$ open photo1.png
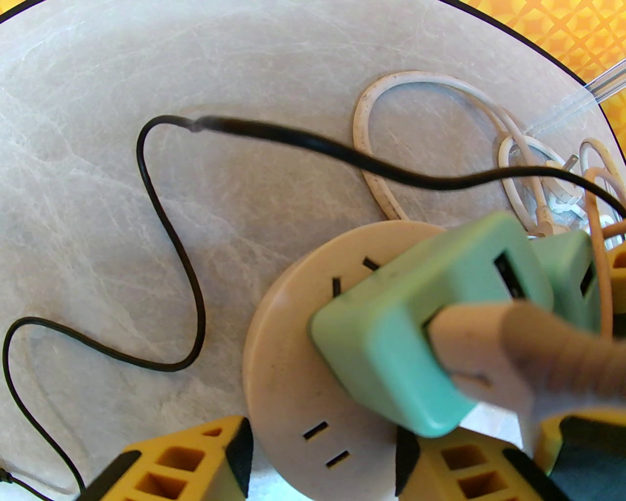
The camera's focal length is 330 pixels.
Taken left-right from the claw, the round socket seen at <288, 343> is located 0.001 m left.
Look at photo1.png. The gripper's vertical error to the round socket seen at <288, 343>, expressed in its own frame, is 0.025 m up.
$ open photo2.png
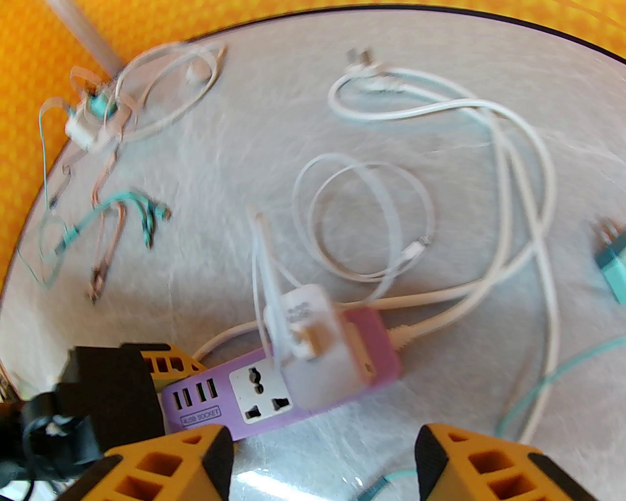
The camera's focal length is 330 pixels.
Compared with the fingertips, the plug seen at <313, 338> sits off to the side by 0.004 m left.
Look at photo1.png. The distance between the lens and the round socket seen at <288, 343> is 0.085 m.
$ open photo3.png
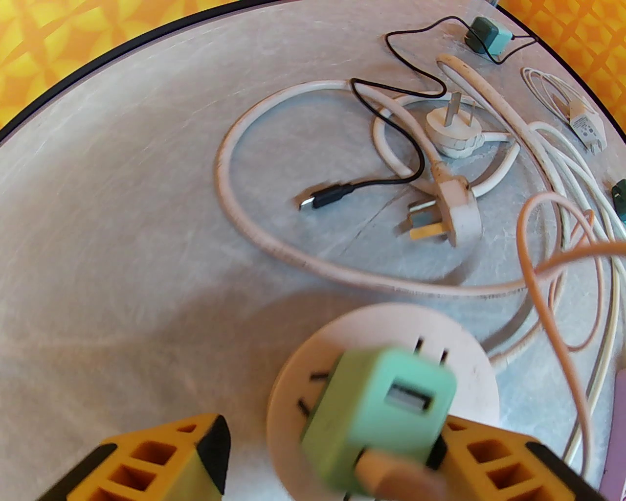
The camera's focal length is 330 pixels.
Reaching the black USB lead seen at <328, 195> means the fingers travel 0.017 m right, 0.037 m up and 0.099 m forward.
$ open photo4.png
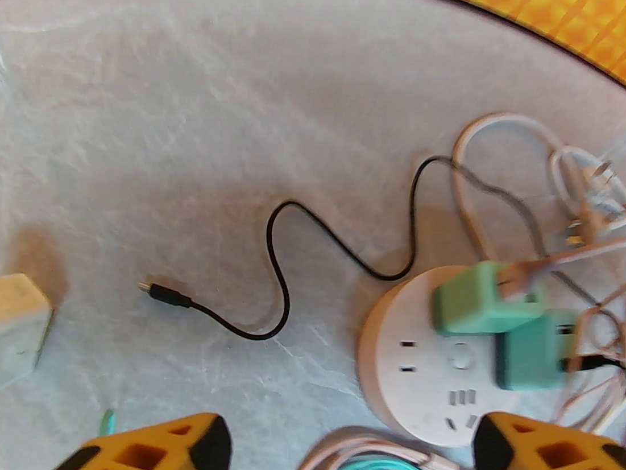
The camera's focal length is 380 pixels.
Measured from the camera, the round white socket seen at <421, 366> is 0.182 m away.
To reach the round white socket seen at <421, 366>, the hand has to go right.
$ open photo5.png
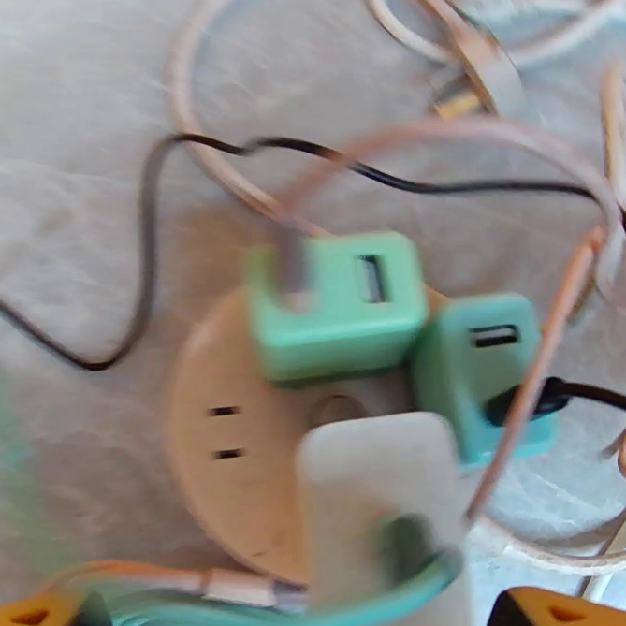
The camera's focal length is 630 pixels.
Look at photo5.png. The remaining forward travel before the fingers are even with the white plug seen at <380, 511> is 0.025 m.
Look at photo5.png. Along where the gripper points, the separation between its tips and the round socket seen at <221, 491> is 0.070 m.
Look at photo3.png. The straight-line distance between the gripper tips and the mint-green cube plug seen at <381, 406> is 0.033 m.
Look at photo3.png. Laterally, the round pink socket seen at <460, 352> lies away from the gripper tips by 0.068 m right.
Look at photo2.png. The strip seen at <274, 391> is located 0.094 m from the end effector's fingertips.
